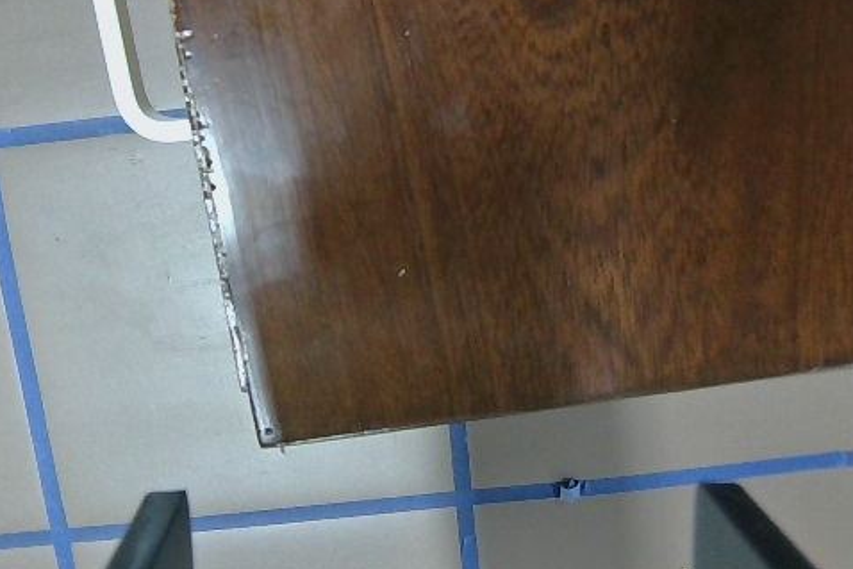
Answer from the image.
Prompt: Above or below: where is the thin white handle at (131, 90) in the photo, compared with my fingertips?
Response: above

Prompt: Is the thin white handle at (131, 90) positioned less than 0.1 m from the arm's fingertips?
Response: no

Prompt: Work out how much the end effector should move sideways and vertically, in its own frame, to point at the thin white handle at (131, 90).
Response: 0.096 m to the left / 0.084 m up

